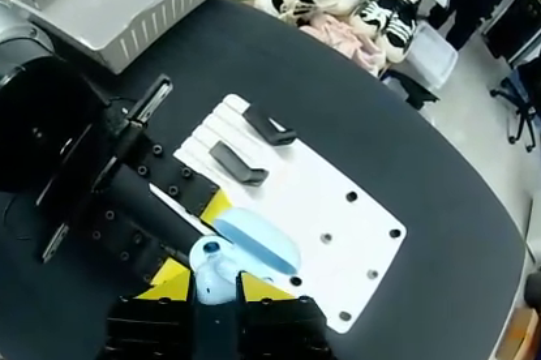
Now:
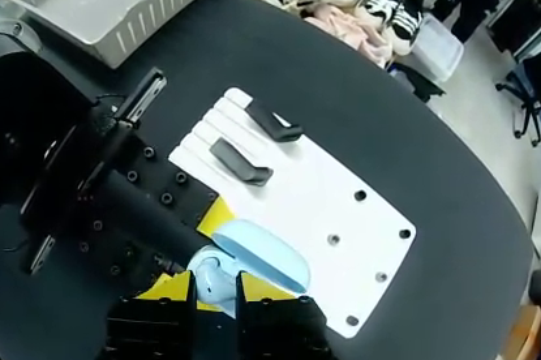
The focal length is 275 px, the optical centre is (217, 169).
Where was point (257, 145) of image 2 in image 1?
[253, 148]
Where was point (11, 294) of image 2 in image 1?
[12, 290]
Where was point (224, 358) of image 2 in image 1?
[222, 352]
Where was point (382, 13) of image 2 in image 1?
[376, 22]
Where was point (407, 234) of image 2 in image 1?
[397, 233]
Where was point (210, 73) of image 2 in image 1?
[210, 80]
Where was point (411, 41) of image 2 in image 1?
[404, 48]
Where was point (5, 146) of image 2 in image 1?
[32, 140]
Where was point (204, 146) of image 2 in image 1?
[203, 149]
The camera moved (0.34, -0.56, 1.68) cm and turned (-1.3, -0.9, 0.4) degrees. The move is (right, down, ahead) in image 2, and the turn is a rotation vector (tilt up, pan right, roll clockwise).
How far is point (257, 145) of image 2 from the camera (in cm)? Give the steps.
In image 1: (253, 148)
Lens distortion: small
Without the rotation = (253, 148) rotated by (1.3, 0.9, -0.4) degrees = (257, 141)
Disparity in y = 141 - 145 = -4 px, too small to triangulate
Depth ≈ 30.7 cm
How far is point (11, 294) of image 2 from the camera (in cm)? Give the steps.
In image 1: (12, 290)
Lens distortion: too large to triangulate
Depth ≈ 27.1 cm
